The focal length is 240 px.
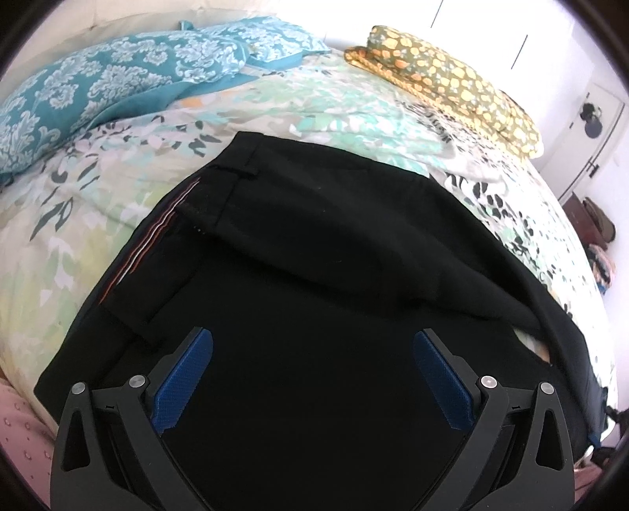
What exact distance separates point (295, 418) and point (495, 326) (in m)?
0.205

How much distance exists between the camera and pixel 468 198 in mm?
367

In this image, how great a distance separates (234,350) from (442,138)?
0.681 metres

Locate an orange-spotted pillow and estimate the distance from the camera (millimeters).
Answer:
(452, 78), 628 millimeters

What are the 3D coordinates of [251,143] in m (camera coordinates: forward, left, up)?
(0.253, 0.069, 0.135)

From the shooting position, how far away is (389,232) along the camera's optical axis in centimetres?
18.8

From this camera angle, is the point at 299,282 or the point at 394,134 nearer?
the point at 299,282

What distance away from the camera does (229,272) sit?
0.157 meters

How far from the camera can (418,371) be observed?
14.6 centimetres

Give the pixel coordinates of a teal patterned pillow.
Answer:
(110, 83)

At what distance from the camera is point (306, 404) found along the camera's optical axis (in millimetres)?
121

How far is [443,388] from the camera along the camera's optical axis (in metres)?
0.074

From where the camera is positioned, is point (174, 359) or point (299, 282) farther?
point (299, 282)

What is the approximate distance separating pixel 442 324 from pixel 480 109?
40.41 inches

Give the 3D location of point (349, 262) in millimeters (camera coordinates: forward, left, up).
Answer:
(174, -28, -2)

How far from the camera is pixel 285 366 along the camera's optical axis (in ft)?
0.430

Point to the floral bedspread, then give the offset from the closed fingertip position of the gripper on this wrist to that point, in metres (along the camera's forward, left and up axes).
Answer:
[118,204], offset (0.051, 0.192, 0.090)

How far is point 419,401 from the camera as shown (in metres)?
0.134

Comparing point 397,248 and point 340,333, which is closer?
point 340,333

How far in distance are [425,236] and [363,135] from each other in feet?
0.858
